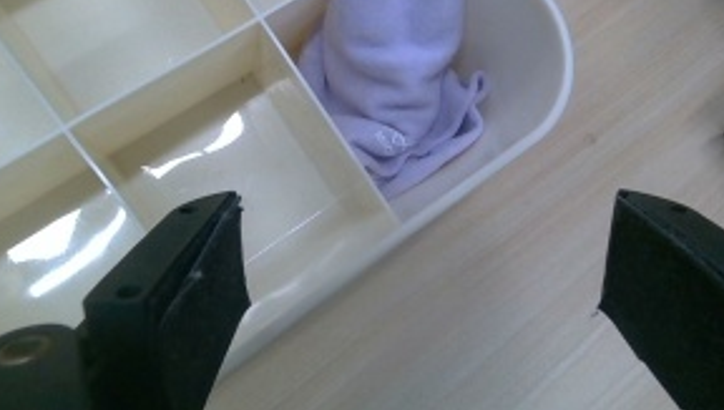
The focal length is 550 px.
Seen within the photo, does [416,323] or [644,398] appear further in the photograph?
[644,398]

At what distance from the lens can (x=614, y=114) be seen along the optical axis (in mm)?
233

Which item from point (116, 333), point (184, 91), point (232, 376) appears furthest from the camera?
point (232, 376)

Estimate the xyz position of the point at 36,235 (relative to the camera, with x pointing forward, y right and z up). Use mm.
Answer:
(174, -103, -9)

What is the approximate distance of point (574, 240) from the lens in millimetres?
225

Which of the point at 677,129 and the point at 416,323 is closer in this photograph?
the point at 416,323

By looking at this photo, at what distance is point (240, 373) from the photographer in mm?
189

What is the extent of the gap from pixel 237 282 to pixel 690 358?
0.070 metres

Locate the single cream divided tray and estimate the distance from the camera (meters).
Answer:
[524, 28], 0.148 meters

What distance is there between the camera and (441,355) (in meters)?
0.207

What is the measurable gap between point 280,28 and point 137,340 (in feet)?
0.392

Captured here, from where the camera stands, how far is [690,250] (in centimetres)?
7.4

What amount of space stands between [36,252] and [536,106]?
0.519ft

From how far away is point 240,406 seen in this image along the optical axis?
18.9cm

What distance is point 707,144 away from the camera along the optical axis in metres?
0.245

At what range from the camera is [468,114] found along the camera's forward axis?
0.562ft

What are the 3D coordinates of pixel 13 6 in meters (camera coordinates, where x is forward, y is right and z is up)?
(0.175, -0.112, 0.064)

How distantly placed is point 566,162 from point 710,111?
8.2 centimetres
